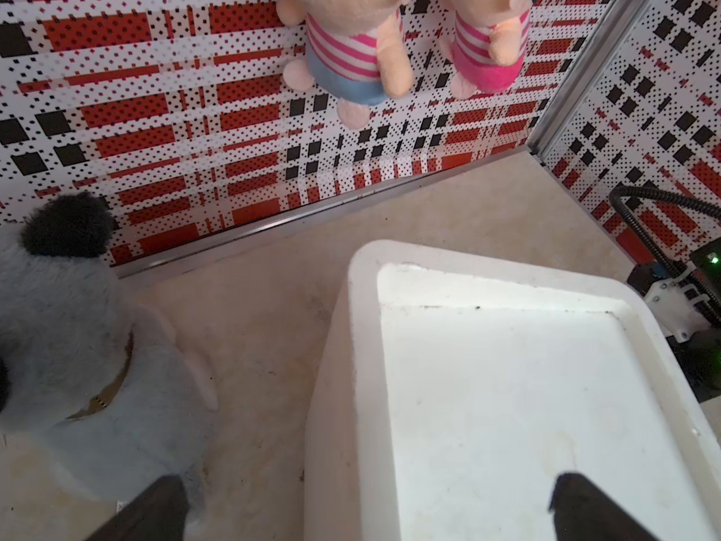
In the actual world, the grey plush toy at (50, 340) is how far from the spot at (599, 408) (cm)?
Approximately 30.1 cm.
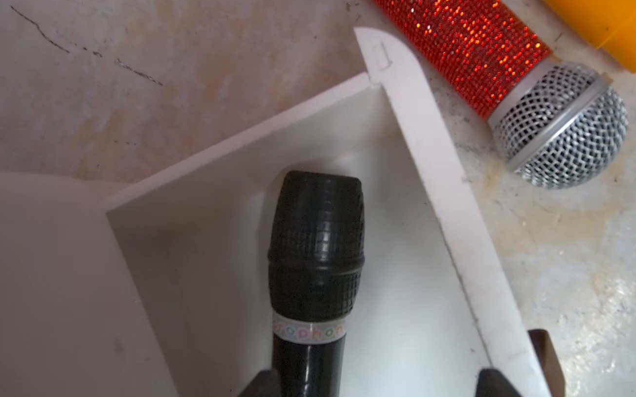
In the actual world, the black microphone at (316, 255) is how far from the pulled-out white drawer at (435, 164) (cm)?
Approximately 6.2 cm.
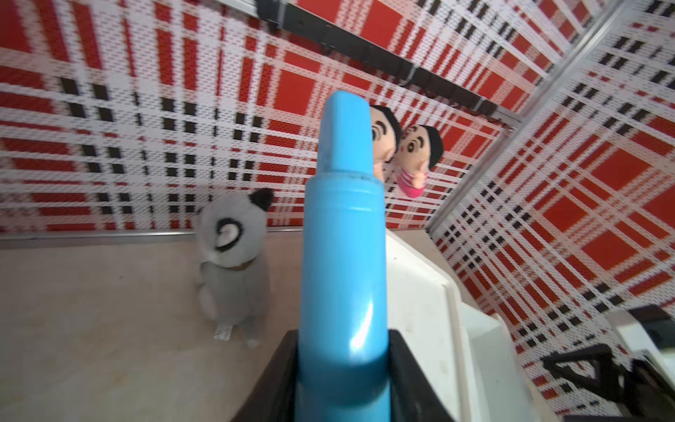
In the actual world, the held microphone at (343, 277) is how far from the grey plush toy at (233, 263) (cm)?
Approximately 35.8 cm.
